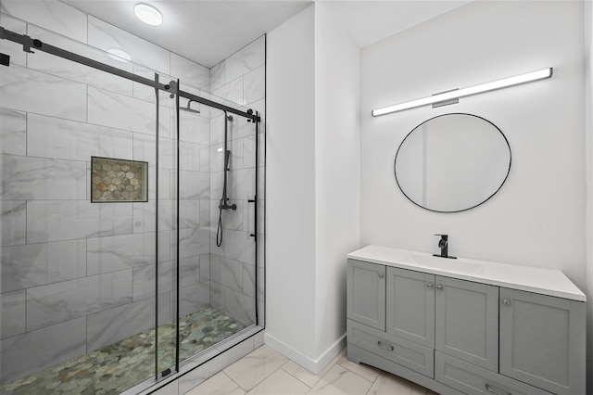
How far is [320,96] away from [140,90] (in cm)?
120

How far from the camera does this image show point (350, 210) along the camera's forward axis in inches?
86.5

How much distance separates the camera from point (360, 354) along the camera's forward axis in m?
1.80

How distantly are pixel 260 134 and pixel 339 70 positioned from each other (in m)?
0.86

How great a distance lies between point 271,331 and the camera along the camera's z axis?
2061 mm

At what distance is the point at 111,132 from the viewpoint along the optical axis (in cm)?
150

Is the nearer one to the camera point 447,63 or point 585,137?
point 585,137

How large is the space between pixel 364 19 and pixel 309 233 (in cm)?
177

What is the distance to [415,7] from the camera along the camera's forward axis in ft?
6.05

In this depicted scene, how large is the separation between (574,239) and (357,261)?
129 cm

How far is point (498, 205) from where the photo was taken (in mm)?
1700

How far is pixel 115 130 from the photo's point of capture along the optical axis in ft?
4.95

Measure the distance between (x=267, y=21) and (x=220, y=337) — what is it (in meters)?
2.57

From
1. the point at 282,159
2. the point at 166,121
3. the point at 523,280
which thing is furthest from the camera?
the point at 282,159

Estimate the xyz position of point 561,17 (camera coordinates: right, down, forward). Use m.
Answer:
(1.65, -1.12, 1.52)

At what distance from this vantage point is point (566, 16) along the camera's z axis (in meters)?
1.51

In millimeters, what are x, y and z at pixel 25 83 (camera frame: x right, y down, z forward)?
(-1362, -570, 1229)

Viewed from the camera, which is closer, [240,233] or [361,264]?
[361,264]

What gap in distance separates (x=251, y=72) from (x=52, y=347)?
2386mm

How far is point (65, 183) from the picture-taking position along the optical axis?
1344 mm

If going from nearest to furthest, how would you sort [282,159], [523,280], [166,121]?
[523,280] → [166,121] → [282,159]

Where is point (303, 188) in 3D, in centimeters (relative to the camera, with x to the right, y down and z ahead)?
(5, -7, 185)
